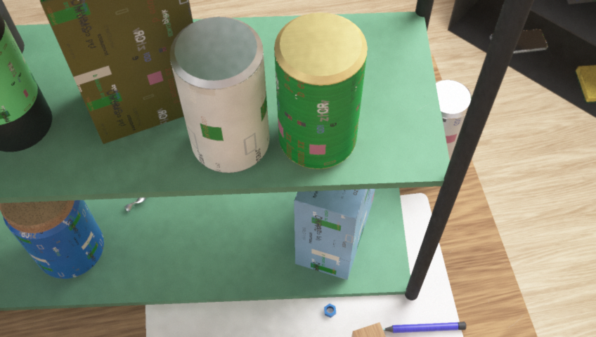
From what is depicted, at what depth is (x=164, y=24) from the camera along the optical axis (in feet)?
1.704

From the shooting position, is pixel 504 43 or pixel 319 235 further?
pixel 319 235

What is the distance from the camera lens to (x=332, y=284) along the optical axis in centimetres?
80.5

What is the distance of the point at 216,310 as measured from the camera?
2.623ft

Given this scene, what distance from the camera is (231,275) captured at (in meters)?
0.811

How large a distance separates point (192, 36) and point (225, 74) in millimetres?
42

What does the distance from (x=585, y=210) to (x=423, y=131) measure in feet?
4.274

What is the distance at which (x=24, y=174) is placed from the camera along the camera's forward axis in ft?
1.937

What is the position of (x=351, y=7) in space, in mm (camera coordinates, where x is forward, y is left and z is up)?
(2107, -157, 477)

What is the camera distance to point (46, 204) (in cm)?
71.1

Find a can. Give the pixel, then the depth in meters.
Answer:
(222,92), 0.491 meters

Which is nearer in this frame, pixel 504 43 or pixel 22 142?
pixel 504 43

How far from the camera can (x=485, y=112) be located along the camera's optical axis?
490 mm

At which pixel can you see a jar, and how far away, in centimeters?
(56, 234), 71.9 centimeters

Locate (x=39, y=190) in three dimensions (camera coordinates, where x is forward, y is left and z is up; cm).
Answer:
(58.3, 21.1, -1.8)

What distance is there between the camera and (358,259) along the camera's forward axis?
32.31 inches

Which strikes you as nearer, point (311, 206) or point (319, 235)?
point (311, 206)

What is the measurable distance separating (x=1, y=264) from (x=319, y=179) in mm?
440

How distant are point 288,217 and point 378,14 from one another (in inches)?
11.05
